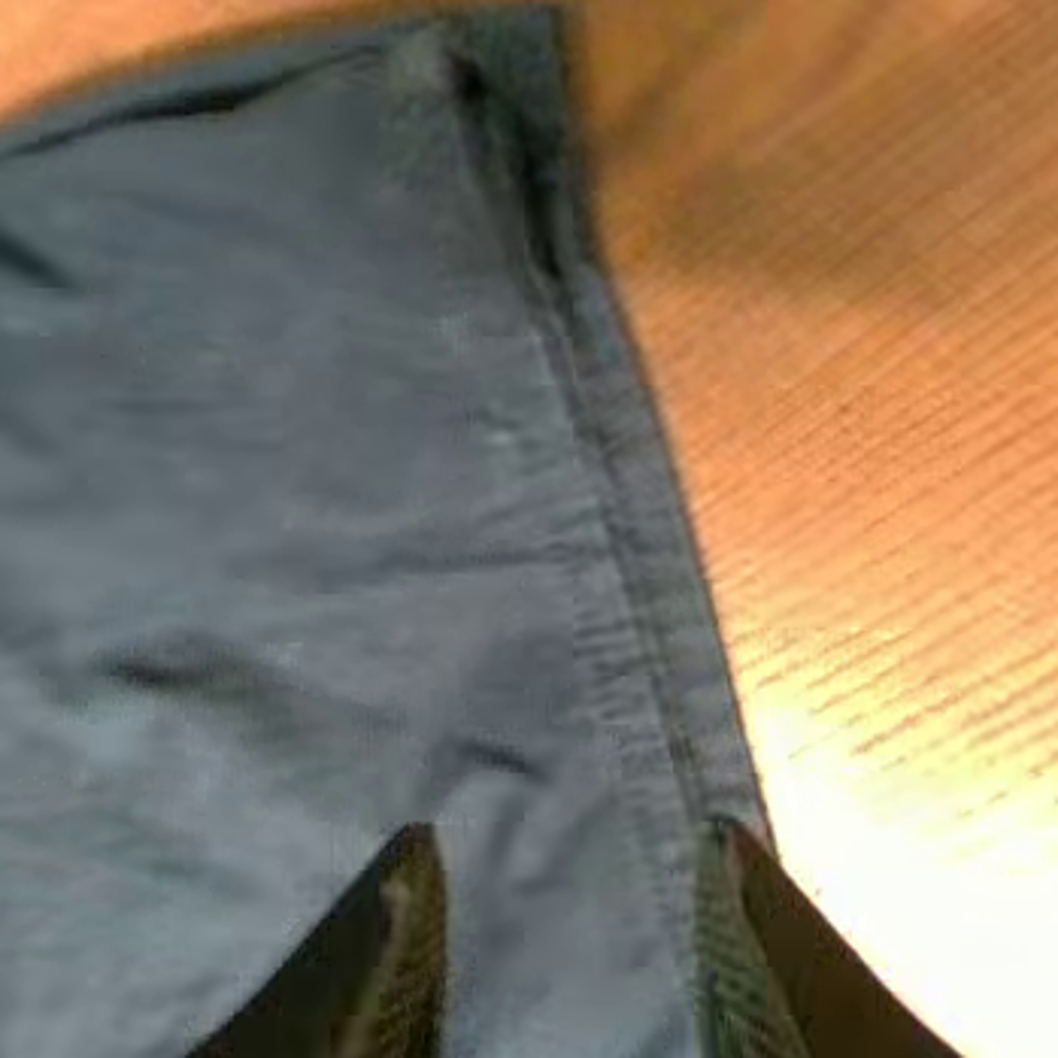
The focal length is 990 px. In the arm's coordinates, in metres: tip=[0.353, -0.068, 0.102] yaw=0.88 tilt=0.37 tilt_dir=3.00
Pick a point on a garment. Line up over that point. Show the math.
Garment: at (122, 544)
Where the gripper would land: (673, 645)
Offset right in the picture ≈ -0.127 m
Offset up in the picture ≈ 0.017 m
Picture right, in the arm's axes = (cos(yaw), sin(yaw)) = (cos(0.88), sin(0.88)) = (0.637, 0.771)
Picture up, in the arm's axes = (-sin(yaw), cos(yaw)) = (-0.771, 0.637)
Move = offset right * picture right + offset up * picture up = -0.127 * (0.637, 0.771) + 0.017 * (-0.771, 0.637) = (-0.094, -0.087) m
New position = tip + move = (0.353, -0.068) + (-0.094, -0.087) = (0.259, -0.155) m
Distance to move = sqrt((-0.094)^2 + (-0.087)^2) = 0.128 m
Lined up before moving (within 0.02 m)? 0.128 >= 0.02, so no
